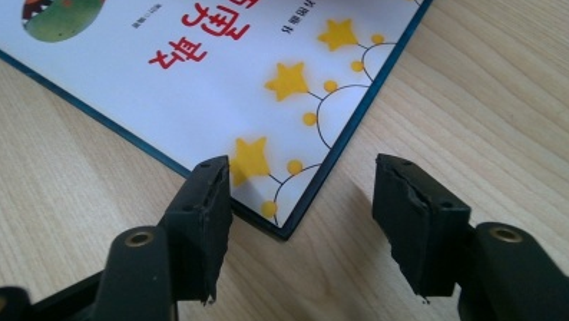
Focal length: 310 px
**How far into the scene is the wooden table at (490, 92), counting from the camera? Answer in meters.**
around 0.132 m

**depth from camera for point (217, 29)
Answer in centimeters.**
around 14.2 cm

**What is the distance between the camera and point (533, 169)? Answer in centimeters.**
around 11.9 cm

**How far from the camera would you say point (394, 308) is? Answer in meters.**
around 0.099 m

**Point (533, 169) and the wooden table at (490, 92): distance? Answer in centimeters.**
around 3.6 cm

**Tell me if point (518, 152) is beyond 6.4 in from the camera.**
no

